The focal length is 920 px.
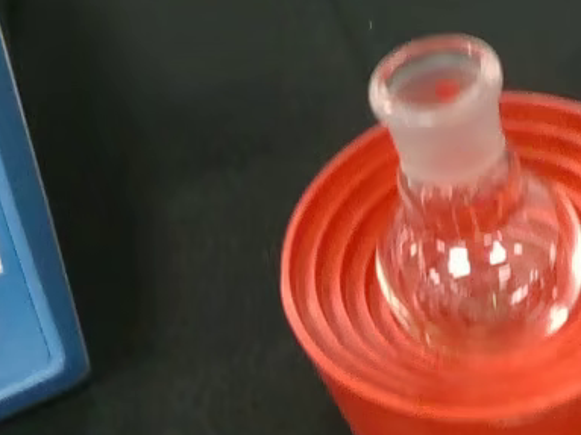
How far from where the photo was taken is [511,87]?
308 millimetres

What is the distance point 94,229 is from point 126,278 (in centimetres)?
2.8

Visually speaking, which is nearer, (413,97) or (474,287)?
(413,97)

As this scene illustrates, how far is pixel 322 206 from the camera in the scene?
235 millimetres

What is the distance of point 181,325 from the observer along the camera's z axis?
28.6 cm

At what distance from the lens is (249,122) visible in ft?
1.105

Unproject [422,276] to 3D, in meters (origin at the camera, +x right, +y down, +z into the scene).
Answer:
(0.030, 0.014, 0.209)

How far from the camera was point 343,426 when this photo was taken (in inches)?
9.70

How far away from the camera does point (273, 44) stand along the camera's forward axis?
1.184 feet

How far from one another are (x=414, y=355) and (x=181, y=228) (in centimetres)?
12.2

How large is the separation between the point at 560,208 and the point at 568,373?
0.039m

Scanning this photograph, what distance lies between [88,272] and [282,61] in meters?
0.108

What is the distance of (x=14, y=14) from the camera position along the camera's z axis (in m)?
0.430

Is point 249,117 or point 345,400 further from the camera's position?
point 249,117

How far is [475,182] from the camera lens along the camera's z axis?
0.190m

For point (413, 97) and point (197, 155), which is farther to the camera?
point (197, 155)

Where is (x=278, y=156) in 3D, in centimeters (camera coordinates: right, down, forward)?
(-0.4, -2.1, 32.0)
